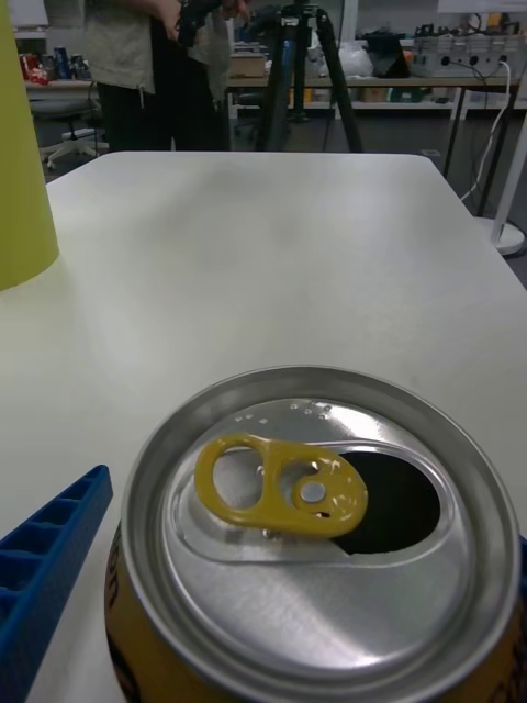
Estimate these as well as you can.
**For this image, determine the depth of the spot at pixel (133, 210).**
551 millimeters.

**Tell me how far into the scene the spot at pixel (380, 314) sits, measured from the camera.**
Depth: 334 millimeters.

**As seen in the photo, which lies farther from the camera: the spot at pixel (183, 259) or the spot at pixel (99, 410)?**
The farther one is the spot at pixel (183, 259).

